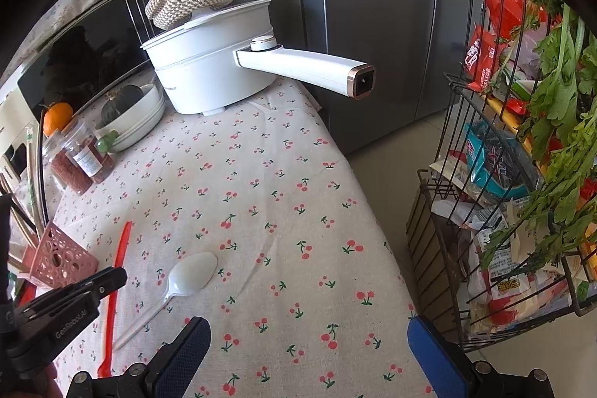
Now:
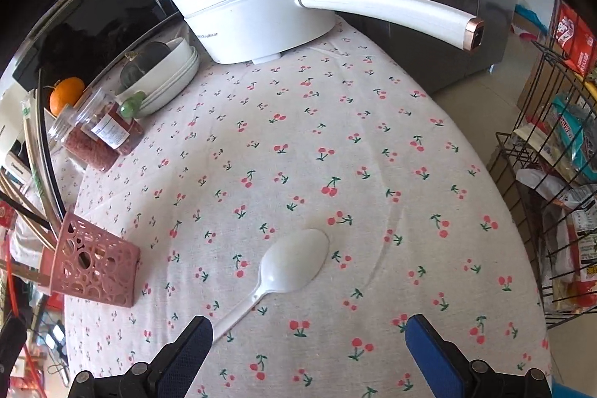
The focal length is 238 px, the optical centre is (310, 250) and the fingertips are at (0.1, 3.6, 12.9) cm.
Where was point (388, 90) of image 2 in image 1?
[296, 140]
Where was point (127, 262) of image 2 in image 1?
[87, 269]
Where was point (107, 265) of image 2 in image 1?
[72, 268]
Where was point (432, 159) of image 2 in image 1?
[312, 196]
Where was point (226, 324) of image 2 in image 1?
[144, 318]
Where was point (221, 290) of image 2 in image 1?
[146, 294]
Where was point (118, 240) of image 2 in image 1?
[83, 251]
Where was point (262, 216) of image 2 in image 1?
[179, 242]
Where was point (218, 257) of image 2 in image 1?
[147, 270]
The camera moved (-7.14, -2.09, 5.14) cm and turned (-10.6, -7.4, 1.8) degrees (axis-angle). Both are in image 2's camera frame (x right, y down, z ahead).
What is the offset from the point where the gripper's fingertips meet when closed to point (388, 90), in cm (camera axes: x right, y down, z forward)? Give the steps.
Match in image 1: (296, 140)
Lens distortion: too large to triangulate
Estimated depth ≈ 19.8 cm
Right of the camera ≈ 8.2 cm
Down from the camera ≈ -16.8 cm
From the fingertips = (right, down, depth) − fingertips = (8.2, -16.8, 19.8) − (0.1, 3.6, 12.9) = (8.1, -20.4, 6.9) cm
Between the fingers? no
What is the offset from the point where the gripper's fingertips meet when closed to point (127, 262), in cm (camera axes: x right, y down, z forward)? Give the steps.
Match in image 1: (87, 269)
Lens distortion: too large to triangulate
Estimated depth ≈ 18.9 cm
Right of the camera ≈ -18.6 cm
Down from the camera ≈ 1.2 cm
From the fingertips = (right, down, depth) − fingertips = (-18.6, 1.2, 18.9) − (0.1, 3.6, 12.9) = (-18.7, -2.4, 6.0) cm
Between the fingers? no
